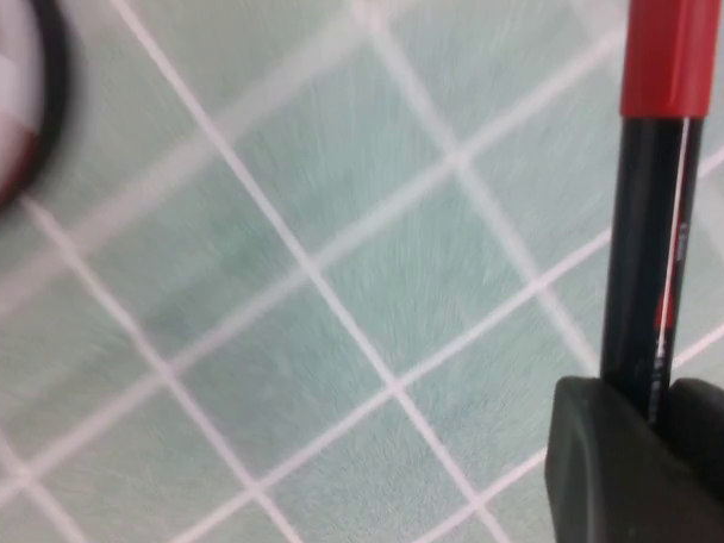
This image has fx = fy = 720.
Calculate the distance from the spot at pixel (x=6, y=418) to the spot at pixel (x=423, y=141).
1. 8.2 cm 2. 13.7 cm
2
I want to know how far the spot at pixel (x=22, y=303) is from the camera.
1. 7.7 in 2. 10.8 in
1
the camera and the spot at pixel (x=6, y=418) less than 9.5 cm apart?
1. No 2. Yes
1
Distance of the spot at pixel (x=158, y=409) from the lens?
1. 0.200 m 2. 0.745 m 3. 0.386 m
1
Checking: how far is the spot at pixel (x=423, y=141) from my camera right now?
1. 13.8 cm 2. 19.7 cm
2
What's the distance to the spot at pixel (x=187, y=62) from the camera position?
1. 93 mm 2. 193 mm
2
